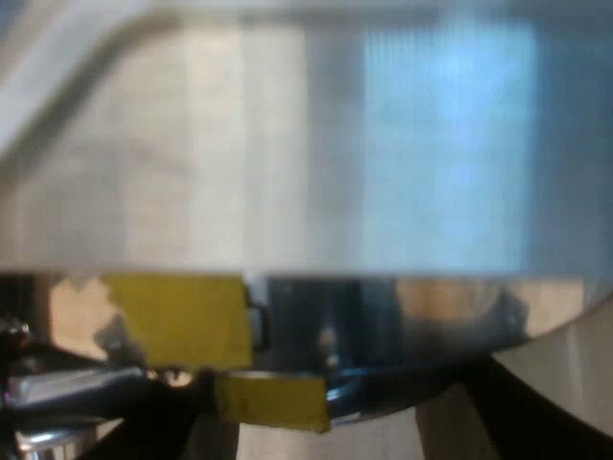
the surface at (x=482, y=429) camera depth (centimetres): 7.5
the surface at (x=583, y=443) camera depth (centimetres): 6.7
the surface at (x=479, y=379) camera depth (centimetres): 8.3
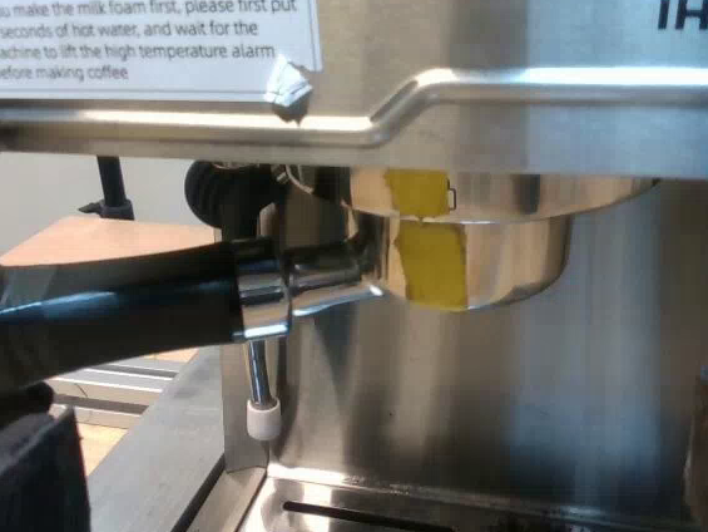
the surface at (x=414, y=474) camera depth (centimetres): 30.7
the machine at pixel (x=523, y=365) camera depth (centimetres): 27.6
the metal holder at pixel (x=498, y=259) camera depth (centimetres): 19.1
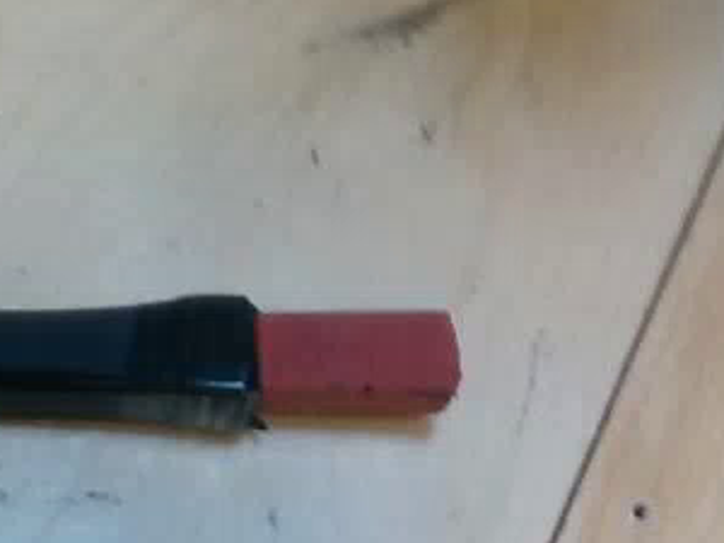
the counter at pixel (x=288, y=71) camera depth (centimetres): 40.1
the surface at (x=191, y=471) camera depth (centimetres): 33.8
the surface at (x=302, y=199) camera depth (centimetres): 38.1
